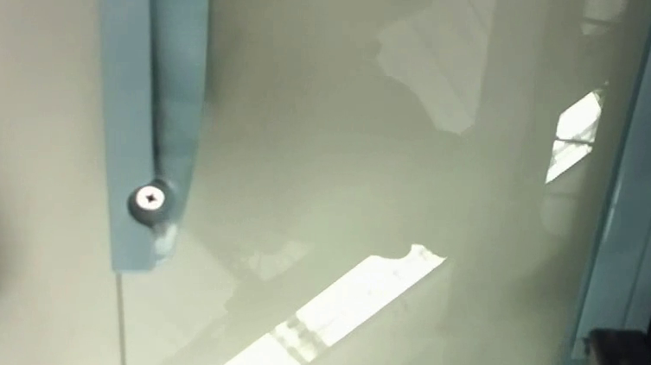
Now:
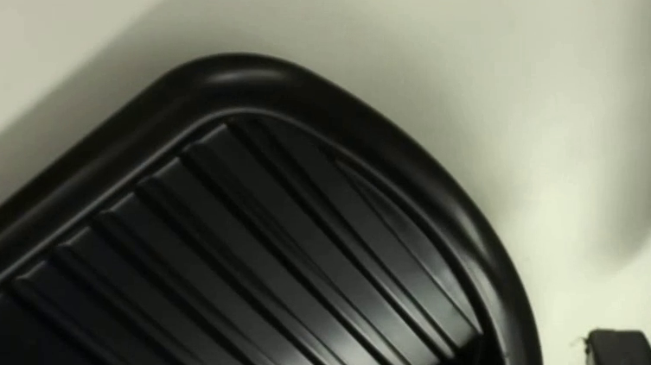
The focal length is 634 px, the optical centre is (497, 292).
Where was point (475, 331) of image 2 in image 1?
out of view
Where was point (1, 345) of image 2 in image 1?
out of view
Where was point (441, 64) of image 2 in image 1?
out of view
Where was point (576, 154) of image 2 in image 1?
[10, 28]
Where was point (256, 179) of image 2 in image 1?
out of view
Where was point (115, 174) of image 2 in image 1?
out of view
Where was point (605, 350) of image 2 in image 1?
on the gripper
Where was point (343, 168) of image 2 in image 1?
out of view
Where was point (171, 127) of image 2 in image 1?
out of view
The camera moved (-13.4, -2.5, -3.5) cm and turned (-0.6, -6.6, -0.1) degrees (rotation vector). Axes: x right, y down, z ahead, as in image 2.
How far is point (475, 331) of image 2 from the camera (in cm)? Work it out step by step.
Same point in image 1: out of view, so can't triangulate
Depth ≈ 23.6 cm
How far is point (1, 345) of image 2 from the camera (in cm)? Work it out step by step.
Same point in image 1: out of view, so can't triangulate
Depth ≈ 20.2 cm
